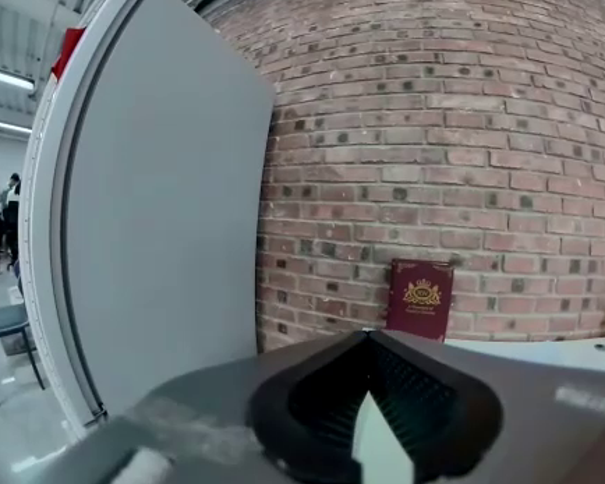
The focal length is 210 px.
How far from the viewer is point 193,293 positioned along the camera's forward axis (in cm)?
48.9

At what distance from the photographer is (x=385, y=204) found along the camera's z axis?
0.542 meters

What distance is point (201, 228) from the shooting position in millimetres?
496

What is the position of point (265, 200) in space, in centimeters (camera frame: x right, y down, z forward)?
(-13.2, -14.4, 74.2)

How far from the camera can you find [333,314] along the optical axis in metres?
0.636

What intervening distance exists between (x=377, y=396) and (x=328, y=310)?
0.565 metres

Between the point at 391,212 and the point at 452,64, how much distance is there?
1.716 feet

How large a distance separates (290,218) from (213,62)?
48.9 centimetres

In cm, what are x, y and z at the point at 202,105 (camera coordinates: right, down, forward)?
(-24.5, -30.2, 42.7)

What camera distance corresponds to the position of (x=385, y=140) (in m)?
0.528

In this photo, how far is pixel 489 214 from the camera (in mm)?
401

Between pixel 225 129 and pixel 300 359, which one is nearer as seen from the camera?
pixel 300 359

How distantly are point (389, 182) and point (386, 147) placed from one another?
10.7cm

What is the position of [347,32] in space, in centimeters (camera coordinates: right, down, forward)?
(11.9, -78.1, 56.0)

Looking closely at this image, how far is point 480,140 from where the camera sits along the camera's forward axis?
39.3 centimetres

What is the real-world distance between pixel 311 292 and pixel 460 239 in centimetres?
47.0

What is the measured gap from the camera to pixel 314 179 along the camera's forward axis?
2.120 feet

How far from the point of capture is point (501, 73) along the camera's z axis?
325 millimetres

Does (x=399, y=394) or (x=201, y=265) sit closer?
(x=399, y=394)

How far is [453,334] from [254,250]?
0.637 m
